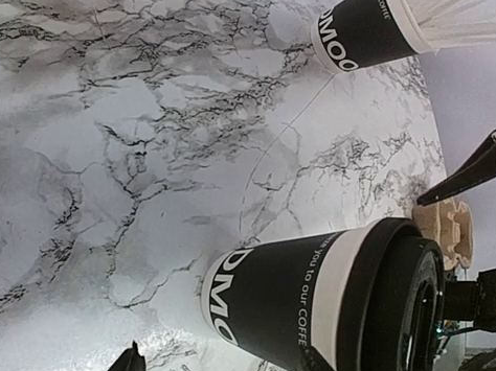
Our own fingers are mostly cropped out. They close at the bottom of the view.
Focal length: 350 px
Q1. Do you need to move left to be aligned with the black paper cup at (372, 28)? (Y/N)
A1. N

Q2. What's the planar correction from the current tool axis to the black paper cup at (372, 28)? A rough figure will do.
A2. Right: 13 centimeters / up: 10 centimeters

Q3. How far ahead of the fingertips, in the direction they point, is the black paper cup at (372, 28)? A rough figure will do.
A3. About 24 centimeters

